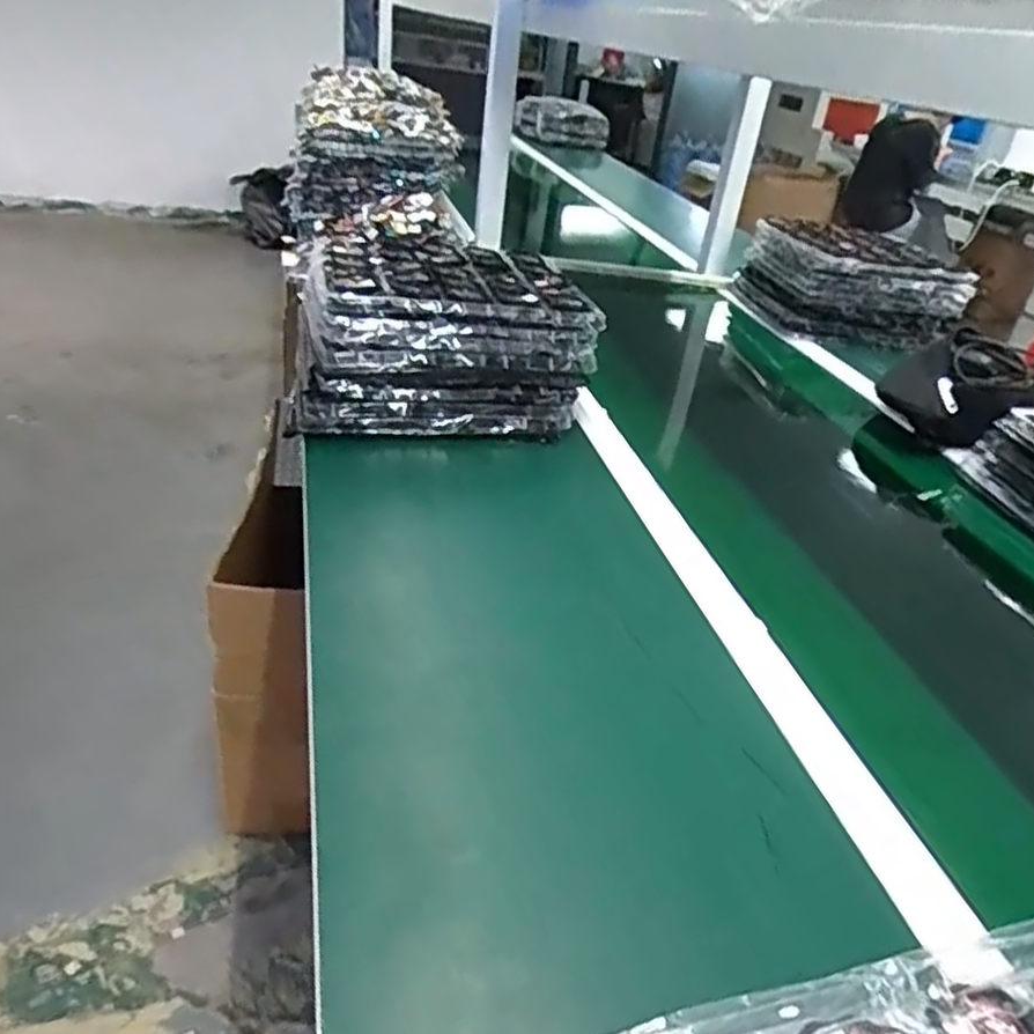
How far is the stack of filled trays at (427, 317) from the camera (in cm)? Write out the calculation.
Edges: (297, 319), (605, 319)
True size ~ 33.9 cm
Size in the image = 605 - 297 = 308 px
Focal length ~ 790 px
Distance from the camera = focal length * true size / size in the image = 790 * 33.9 / 308 = 87.0 cm
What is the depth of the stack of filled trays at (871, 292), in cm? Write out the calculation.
Edges: (739, 266), (966, 310)
True size ~ 39.0 cm
Size in the image = sqrt((966 - 739)**2 + (310 - 266)**2) = 231 px
Distance from the camera = focal length * true size / size in the image = 790 * 39.0 / 231 = 133.4 cm
